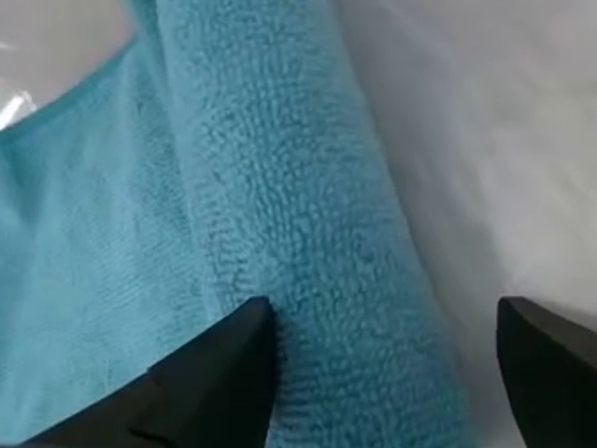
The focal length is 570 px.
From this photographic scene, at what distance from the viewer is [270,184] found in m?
0.114

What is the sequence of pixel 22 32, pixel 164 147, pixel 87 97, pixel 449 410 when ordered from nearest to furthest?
pixel 449 410, pixel 164 147, pixel 87 97, pixel 22 32

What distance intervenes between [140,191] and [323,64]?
0.083m

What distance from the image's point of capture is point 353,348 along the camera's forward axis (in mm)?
104

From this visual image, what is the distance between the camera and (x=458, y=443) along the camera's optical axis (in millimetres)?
104

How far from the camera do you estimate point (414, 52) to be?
0.137 metres

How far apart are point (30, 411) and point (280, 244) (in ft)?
0.504

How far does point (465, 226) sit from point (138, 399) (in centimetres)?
8.2

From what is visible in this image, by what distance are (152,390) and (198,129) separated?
7.0 cm

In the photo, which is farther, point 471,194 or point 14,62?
point 14,62

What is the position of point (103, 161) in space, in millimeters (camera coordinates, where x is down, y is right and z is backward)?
(-22, -67, -203)

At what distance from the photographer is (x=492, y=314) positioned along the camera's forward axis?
11.8 centimetres

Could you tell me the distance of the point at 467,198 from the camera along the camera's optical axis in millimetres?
125

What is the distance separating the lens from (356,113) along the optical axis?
123 millimetres

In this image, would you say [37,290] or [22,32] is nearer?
[37,290]

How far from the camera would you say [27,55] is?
28.0cm

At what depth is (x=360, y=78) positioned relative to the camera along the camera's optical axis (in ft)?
0.486

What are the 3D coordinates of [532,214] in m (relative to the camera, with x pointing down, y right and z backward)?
(-0.002, 0.049, -0.115)

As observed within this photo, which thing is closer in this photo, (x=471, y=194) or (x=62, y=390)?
(x=471, y=194)

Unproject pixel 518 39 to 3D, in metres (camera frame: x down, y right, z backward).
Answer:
(-0.040, 0.048, -0.120)

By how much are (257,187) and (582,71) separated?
69 mm

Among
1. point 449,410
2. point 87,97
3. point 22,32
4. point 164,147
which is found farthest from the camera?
point 22,32
